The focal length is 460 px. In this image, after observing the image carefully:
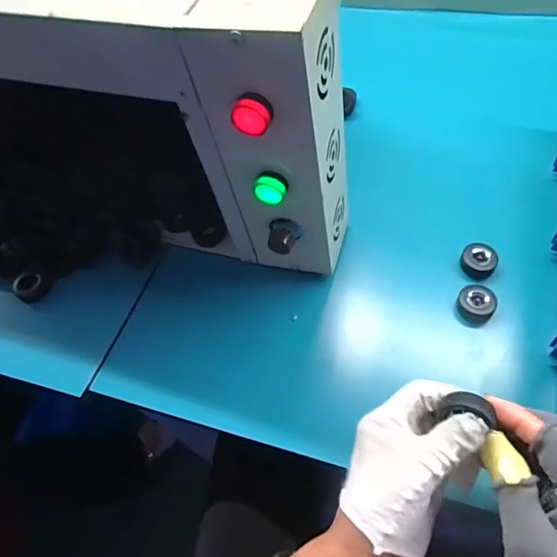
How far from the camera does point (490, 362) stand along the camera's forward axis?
43.3 centimetres

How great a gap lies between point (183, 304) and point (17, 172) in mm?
276

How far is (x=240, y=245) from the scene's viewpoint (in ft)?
1.622

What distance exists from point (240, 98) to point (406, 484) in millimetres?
286

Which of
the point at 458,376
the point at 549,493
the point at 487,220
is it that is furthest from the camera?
the point at 487,220

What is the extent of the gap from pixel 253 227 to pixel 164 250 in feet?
0.431

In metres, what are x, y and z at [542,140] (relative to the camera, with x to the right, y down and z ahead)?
(0.412, -0.216, 0.677)

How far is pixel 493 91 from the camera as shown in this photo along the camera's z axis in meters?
0.693

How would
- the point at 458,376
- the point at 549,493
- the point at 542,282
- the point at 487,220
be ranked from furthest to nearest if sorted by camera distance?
the point at 487,220 > the point at 542,282 > the point at 458,376 > the point at 549,493

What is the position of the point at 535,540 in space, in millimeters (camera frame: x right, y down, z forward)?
(152, 154, 267)

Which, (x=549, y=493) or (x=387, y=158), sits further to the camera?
(x=387, y=158)

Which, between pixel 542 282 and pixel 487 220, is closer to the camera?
pixel 542 282

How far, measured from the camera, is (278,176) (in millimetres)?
386

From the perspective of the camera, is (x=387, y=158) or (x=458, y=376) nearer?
(x=458, y=376)

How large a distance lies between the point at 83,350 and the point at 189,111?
0.282 metres

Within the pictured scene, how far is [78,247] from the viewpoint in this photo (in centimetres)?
53.3

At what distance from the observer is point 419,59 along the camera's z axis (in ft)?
2.289

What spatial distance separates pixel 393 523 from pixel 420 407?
7.8 cm

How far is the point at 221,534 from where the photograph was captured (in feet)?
1.562

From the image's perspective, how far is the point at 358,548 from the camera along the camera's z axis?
1.000 feet

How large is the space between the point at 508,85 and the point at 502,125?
63mm

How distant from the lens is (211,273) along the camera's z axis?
1.747 ft

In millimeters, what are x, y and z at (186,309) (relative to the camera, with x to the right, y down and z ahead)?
(-103, 34, 526)
